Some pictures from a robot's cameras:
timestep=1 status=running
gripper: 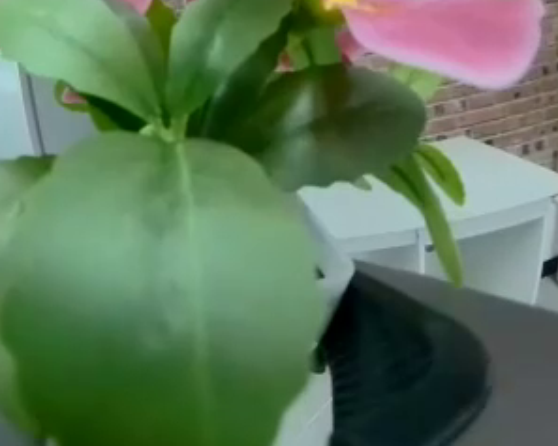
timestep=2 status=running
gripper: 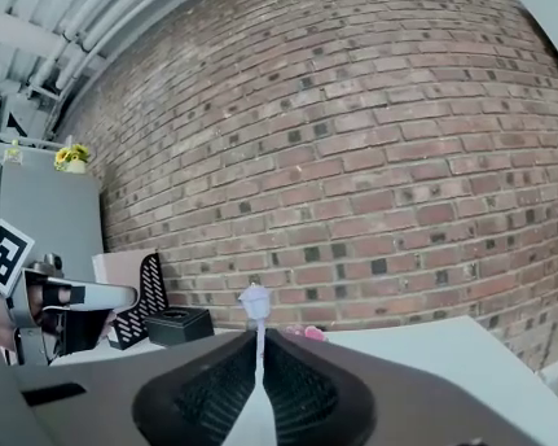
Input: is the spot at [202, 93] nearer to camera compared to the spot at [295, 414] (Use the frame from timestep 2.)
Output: no
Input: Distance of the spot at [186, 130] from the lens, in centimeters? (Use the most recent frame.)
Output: 69.0 centimeters
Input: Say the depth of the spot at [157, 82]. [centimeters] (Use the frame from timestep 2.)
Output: 76.4 centimeters
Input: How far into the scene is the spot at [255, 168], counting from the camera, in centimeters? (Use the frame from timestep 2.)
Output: 60.4 centimeters
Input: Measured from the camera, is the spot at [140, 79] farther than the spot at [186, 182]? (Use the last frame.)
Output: yes
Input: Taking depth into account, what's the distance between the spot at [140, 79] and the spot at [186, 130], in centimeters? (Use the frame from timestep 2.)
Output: 61.1 centimeters
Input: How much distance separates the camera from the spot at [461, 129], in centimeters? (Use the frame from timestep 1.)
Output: 103.3 centimeters
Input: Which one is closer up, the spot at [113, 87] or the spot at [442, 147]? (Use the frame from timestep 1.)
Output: the spot at [113, 87]
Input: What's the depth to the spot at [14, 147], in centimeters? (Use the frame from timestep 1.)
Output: 67.2 centimeters
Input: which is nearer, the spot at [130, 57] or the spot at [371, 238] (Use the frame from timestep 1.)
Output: the spot at [130, 57]
